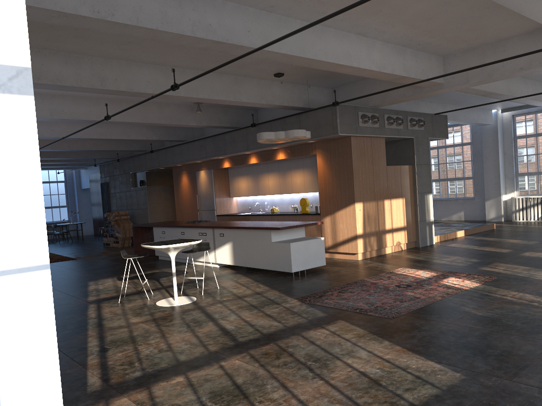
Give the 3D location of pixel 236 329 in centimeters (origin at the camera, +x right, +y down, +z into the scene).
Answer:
(-66, 140, 564)

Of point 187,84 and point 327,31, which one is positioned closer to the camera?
point 327,31

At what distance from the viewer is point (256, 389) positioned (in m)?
3.88

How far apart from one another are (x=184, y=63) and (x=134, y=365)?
545cm

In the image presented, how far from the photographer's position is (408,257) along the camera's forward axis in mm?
10208

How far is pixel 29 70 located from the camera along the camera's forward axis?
1664 mm

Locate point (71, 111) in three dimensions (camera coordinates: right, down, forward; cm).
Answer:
(-467, -217, 998)

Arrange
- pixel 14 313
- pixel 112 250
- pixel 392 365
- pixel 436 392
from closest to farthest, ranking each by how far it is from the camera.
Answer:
pixel 14 313 → pixel 436 392 → pixel 392 365 → pixel 112 250

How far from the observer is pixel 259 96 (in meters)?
9.67

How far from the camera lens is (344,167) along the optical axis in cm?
1028

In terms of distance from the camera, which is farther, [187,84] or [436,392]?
[187,84]

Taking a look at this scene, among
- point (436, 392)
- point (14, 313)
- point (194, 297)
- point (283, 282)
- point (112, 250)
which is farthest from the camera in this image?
point (112, 250)

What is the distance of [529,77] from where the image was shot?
11.4 m

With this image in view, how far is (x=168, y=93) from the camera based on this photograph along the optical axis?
830 centimetres

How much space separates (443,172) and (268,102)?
36.3 feet

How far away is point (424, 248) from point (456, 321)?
613 cm

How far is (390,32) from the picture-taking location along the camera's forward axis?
287 inches

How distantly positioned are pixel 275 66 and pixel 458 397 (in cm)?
692

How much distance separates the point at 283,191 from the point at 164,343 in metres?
7.81

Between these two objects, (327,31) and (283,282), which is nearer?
(327,31)

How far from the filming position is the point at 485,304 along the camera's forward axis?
19.6 feet

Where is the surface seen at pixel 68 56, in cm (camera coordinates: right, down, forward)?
(-342, -241, 720)

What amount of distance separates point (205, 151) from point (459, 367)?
10751 millimetres
